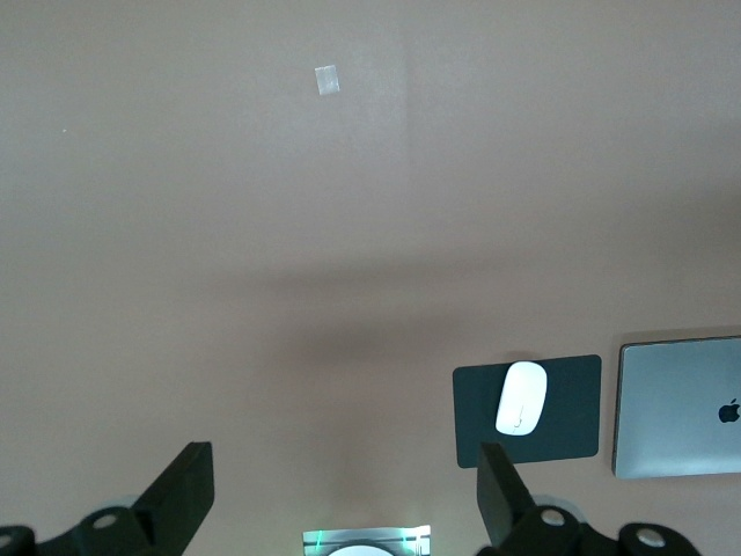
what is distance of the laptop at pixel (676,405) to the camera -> 63.3 cm
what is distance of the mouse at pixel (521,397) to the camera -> 61.7 cm
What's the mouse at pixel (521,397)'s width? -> 6.0 cm
